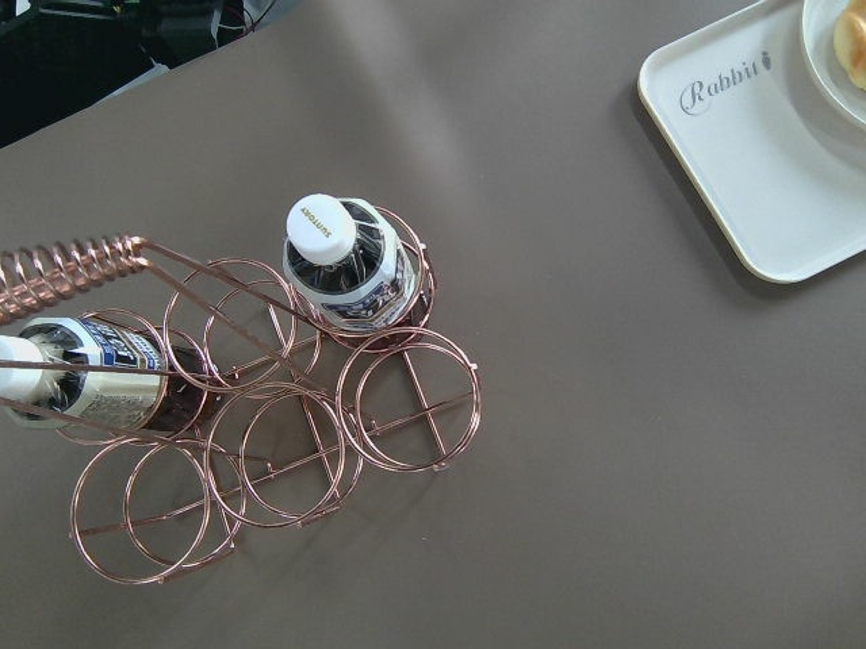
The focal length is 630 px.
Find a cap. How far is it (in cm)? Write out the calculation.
Pixel: (320, 226)
Edge pixels: (298, 201), (344, 257)
Size in the image = √((344 − 298)² + (257 − 201)²) = 72 px
Physical size ≈ 3.4 cm
Depth = focal length × physical size ÷ size in the image = 630 × 3.4 ÷ 72 = 29.8 cm
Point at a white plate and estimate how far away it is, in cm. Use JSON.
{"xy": [828, 80], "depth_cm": 50.3}
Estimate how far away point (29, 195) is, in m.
0.56
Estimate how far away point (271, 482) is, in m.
0.49
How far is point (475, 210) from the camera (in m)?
0.52
